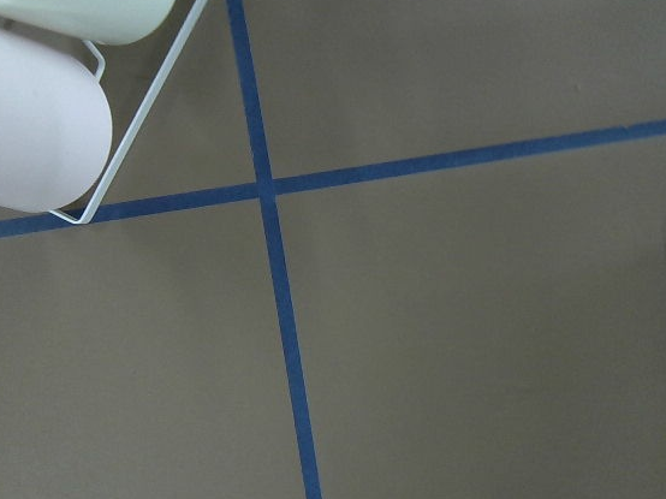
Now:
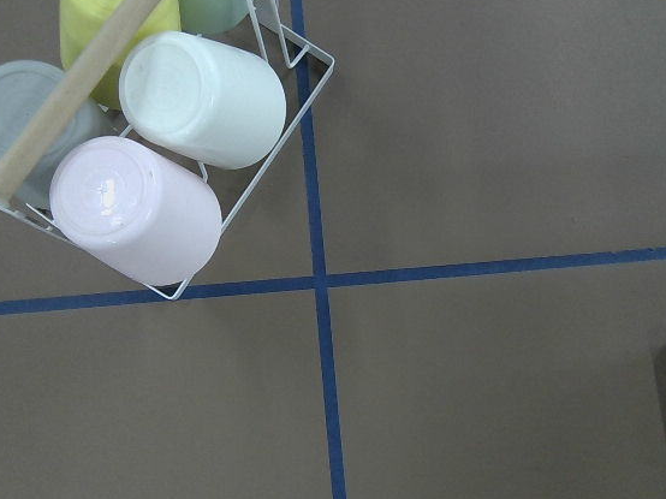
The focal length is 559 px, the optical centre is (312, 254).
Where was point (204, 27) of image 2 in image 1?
out of view
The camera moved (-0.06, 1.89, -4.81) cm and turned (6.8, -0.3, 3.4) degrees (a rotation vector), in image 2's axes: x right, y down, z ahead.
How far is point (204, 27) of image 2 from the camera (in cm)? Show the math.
Same point in image 1: out of view, so can't triangulate
Depth by eye ≈ 36.6 cm
